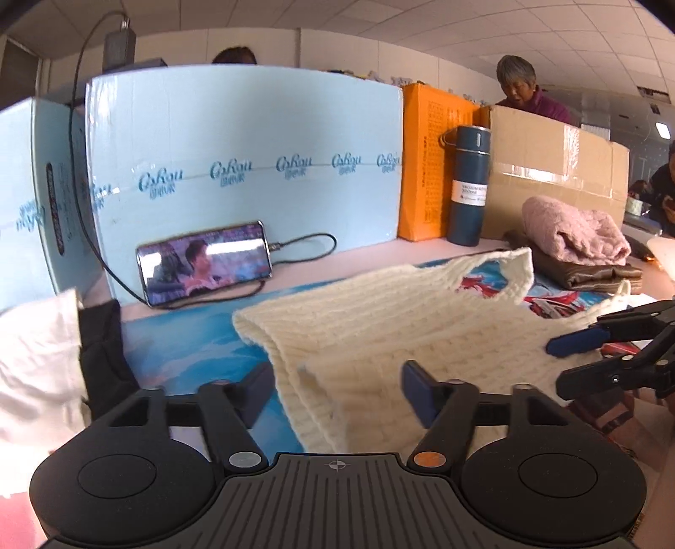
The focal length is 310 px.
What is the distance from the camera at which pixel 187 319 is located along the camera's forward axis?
303mm

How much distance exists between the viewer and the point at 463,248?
54.2 cm

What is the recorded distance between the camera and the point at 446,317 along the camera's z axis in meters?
0.275

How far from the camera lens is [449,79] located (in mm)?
4088

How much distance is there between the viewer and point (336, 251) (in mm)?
490

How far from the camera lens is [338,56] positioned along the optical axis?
134.38 inches

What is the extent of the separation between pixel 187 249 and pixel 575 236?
535 millimetres

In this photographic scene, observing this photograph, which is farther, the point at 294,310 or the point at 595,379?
the point at 294,310

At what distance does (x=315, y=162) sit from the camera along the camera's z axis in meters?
0.411

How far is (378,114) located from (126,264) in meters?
0.420

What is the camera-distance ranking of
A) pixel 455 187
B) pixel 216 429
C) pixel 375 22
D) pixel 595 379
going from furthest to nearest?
pixel 375 22 > pixel 455 187 > pixel 595 379 > pixel 216 429

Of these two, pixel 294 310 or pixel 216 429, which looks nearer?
pixel 216 429

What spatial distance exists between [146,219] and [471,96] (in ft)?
19.000

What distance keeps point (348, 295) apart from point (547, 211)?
0.356m

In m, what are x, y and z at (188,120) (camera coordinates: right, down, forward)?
(-0.172, -0.195, 0.292)

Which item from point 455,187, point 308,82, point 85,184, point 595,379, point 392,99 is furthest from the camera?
point 455,187

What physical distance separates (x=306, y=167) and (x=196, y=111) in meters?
0.169

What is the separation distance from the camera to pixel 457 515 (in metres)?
0.043

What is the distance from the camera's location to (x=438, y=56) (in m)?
3.801

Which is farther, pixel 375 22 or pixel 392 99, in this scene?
pixel 375 22

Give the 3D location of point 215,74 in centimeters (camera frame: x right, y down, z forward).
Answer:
(-14.6, -25.4, 28.5)

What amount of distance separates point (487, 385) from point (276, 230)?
0.325 metres

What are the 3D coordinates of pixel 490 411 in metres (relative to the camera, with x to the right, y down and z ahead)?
(0.045, 0.036, 0.082)
